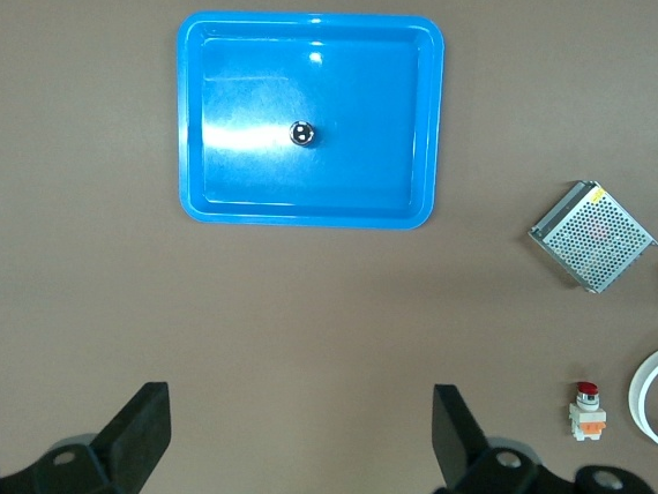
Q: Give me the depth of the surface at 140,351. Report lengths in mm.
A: 659 mm.
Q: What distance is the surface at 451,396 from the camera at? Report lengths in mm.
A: 139 mm.
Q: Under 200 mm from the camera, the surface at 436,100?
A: Nope.
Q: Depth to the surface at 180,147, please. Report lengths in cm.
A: 58.1 cm.
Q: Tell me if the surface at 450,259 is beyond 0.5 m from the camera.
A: Yep.
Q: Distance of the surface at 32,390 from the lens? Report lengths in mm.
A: 674 mm.
